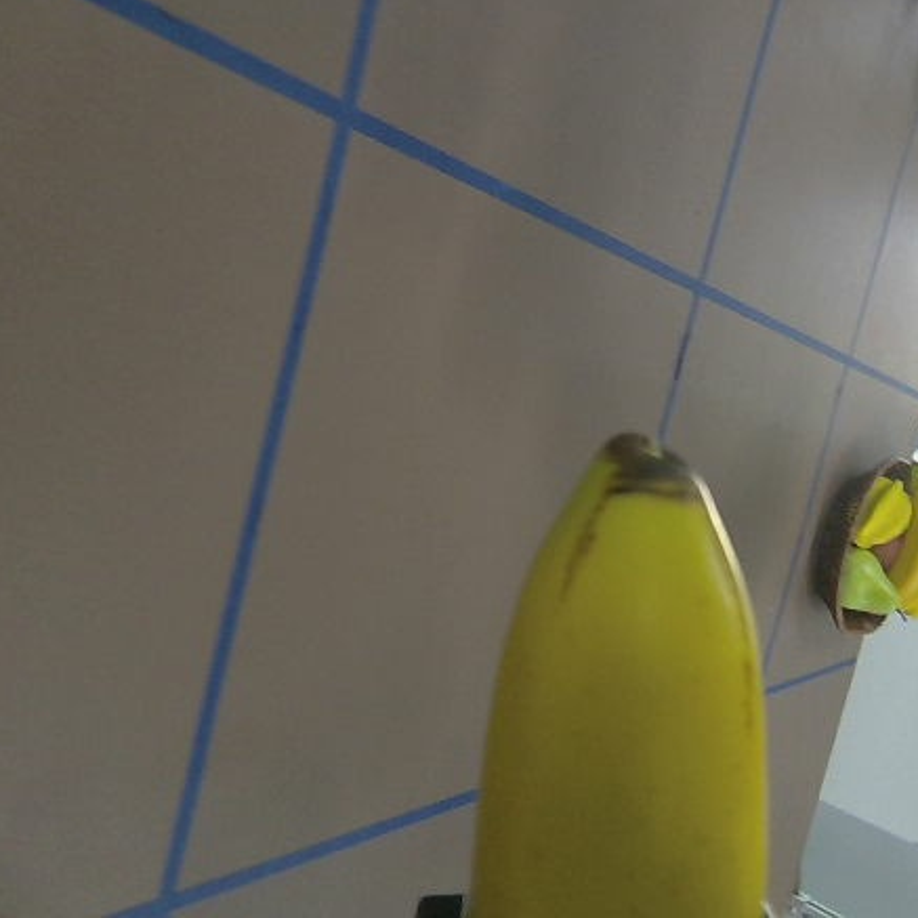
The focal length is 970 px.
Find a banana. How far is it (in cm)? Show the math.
Location: (627, 765)
Endpoints: (498, 676), (761, 676)
Size in pixels = 761 - 498 = 263 px
Real size ≈ 3.5 cm
Distance from the camera = focal length * real size / size in pixels = 970 * 3.5 / 263 = 12.9 cm
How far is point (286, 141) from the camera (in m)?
0.437
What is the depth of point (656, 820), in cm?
11.8
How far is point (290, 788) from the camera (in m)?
0.544
